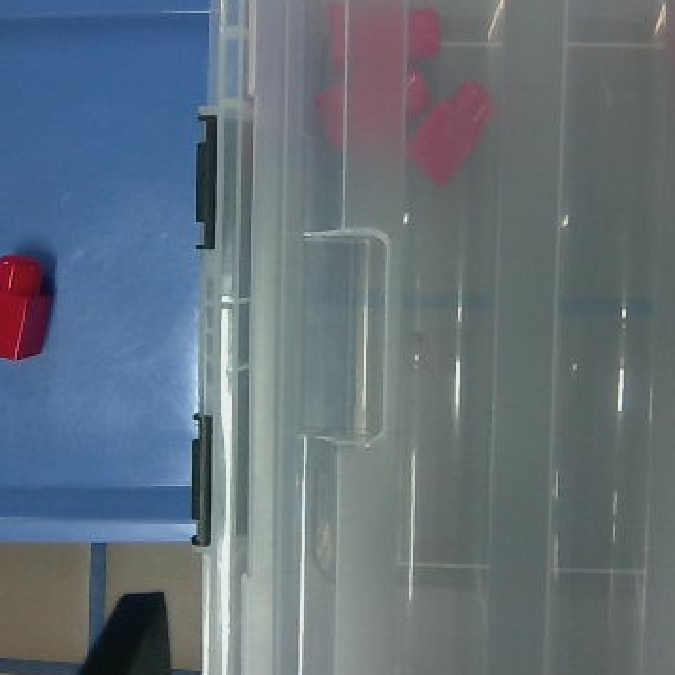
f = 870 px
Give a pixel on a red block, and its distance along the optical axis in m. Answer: (10, 310), 0.49 meters
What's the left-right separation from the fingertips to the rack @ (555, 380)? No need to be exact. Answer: I can't see the rack here.
